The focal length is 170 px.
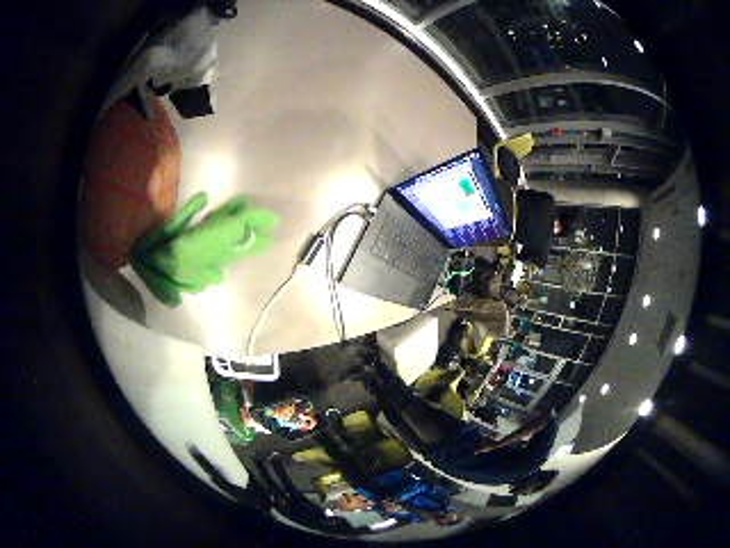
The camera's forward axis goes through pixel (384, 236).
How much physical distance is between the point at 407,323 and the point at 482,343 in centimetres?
199.1

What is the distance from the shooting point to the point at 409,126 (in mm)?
460

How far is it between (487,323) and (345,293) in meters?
1.25

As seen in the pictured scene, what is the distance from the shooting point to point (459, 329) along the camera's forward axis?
2.04 m

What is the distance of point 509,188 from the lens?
2.512 ft

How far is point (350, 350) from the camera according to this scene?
3.749 ft

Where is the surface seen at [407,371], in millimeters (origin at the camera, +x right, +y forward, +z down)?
(162, 1111, 1149)

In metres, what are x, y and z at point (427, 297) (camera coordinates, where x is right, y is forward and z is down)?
(0.143, 0.566, 0.246)

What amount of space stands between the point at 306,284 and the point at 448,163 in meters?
0.38

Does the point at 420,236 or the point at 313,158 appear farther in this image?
the point at 420,236

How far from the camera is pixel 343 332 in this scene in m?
0.35

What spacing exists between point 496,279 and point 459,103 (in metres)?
1.19

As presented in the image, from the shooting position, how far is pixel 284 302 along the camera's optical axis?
0.955 ft

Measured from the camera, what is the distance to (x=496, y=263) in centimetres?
127.4

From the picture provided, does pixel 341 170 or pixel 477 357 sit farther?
pixel 477 357

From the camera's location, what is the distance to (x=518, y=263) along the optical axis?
4.120 ft

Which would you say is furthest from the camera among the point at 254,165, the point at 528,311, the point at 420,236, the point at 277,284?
the point at 528,311

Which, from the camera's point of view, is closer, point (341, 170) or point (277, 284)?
point (277, 284)

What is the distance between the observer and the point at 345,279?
361 mm

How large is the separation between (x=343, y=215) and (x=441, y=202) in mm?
238

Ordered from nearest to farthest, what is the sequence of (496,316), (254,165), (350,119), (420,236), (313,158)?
(254,165) → (313,158) → (350,119) → (420,236) → (496,316)

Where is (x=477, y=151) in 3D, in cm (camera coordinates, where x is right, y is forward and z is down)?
(17.1, 28.3, -14.3)

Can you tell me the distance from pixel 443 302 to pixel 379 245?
1.530ft
